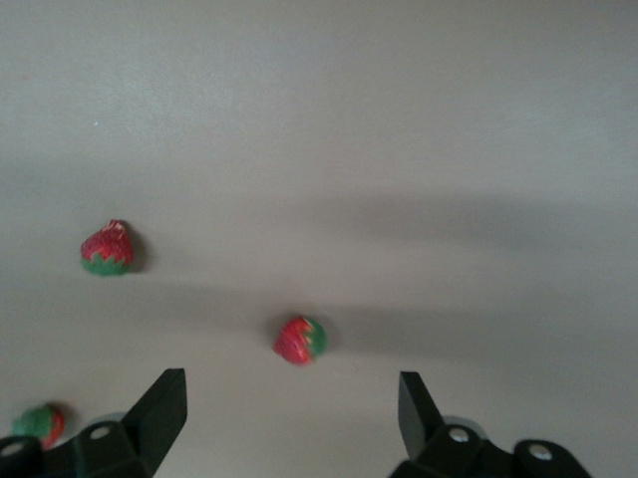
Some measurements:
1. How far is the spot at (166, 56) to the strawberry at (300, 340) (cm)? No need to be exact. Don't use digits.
Twenty centimetres.
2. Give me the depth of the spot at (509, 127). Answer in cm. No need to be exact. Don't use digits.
Twenty-five centimetres.
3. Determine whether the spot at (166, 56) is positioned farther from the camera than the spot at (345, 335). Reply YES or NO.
NO.
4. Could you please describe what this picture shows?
Three small red strawberries with green tops, which look artificial, lie on a plain pale grey surface, with the two black fingers of a gripper visible at the bottom.
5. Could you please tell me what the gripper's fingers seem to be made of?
They seem to be made of black plastic or dark-coated metal, with metallic-looking fasteners.
